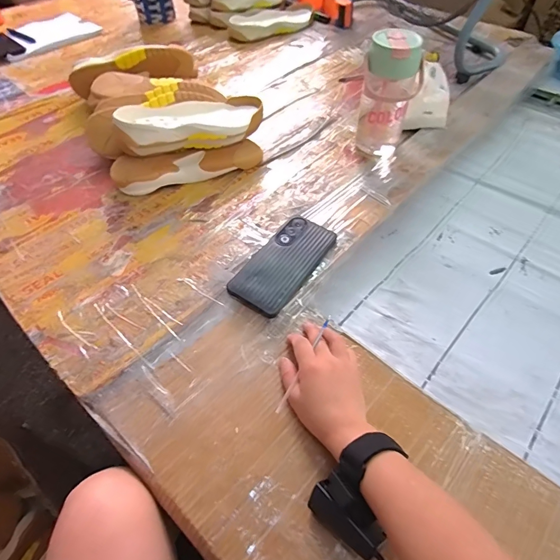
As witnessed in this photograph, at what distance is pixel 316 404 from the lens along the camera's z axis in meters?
0.392

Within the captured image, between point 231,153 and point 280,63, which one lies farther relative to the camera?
point 280,63

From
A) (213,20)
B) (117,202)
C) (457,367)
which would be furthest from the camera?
(213,20)

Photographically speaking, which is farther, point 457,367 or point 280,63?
point 280,63

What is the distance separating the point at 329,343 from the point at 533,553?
0.862ft

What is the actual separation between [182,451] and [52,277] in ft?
1.020

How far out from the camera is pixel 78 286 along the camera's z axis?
0.521 m

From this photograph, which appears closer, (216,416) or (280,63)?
(216,416)

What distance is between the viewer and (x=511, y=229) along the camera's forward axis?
2.132 feet

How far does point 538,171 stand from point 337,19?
29.45 inches

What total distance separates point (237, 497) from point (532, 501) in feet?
0.932

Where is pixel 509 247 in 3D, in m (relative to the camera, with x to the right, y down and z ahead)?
(0.379, -0.053, 0.625)

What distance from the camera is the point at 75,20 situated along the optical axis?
1.161m

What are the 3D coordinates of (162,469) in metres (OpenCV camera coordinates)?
(-0.120, 0.193, 0.388)

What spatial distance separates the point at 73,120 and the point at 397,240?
69.9cm

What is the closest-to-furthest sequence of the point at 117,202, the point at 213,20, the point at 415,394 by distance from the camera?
1. the point at 415,394
2. the point at 117,202
3. the point at 213,20

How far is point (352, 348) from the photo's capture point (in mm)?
465

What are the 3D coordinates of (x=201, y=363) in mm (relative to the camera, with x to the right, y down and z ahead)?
(-94, 99, 457)

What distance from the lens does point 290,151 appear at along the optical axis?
72.2 cm

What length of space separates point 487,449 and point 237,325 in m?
0.307

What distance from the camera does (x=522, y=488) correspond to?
36.9 centimetres

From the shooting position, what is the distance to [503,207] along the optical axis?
2.251 feet

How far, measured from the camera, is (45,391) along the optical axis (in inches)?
46.43
